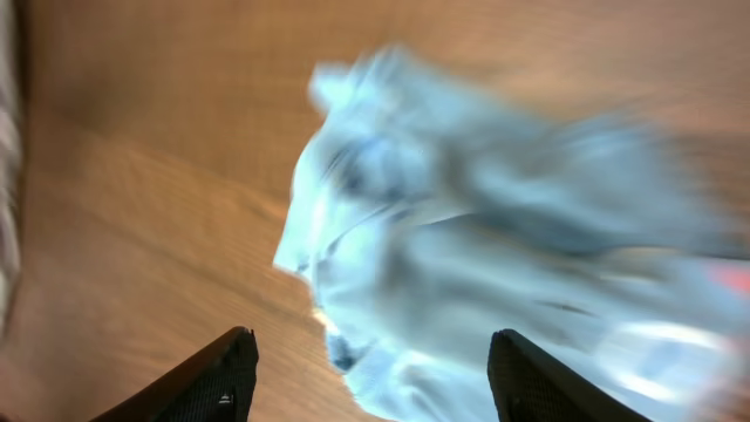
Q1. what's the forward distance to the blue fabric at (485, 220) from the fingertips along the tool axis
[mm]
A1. 112

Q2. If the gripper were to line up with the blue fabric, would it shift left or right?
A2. right

